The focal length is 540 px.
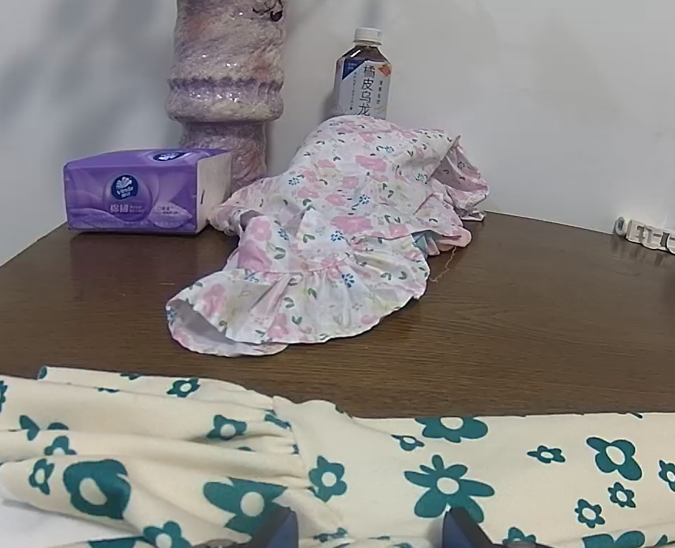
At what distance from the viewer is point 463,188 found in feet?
1.987

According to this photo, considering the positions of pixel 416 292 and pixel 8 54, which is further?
pixel 8 54

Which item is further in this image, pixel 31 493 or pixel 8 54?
pixel 8 54

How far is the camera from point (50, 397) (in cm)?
17.5

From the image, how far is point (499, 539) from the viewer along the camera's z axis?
145mm

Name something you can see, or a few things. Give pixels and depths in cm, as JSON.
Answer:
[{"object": "counter", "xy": [550, 325], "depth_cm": 34.9}, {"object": "tea bottle", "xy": [363, 76], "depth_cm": 57.4}]

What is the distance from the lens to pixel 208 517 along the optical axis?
0.141 metres

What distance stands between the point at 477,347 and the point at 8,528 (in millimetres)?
259

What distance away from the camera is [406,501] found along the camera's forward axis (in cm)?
16.0

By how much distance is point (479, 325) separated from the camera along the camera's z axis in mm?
336

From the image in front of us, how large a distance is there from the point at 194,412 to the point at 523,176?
2.003ft

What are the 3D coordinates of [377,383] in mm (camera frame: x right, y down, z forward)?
(20, 54, 260)

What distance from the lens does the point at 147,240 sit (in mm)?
448

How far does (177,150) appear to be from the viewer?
46.5cm

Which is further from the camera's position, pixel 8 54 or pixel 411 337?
pixel 8 54

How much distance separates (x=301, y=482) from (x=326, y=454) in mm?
16

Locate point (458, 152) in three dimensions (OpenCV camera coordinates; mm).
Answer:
(134, -143, 592)

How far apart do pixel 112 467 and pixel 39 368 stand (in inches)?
5.60
